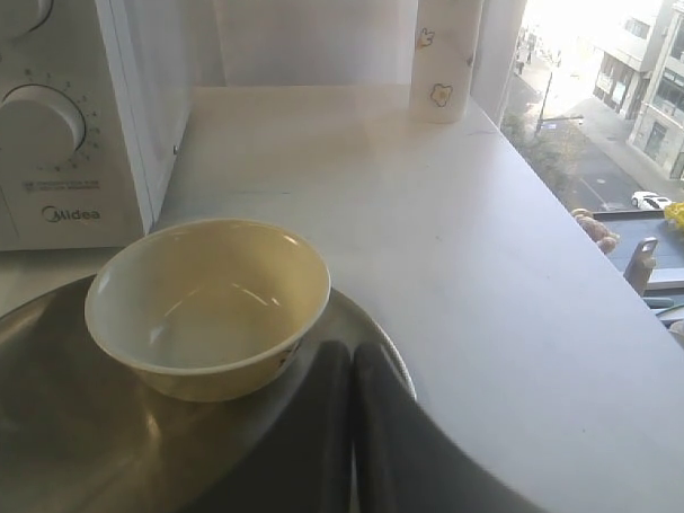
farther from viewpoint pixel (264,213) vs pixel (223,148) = pixel (223,148)
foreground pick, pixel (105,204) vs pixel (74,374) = pixel (74,374)
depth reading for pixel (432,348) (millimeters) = 347
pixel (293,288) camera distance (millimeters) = 341
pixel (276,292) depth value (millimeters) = 355
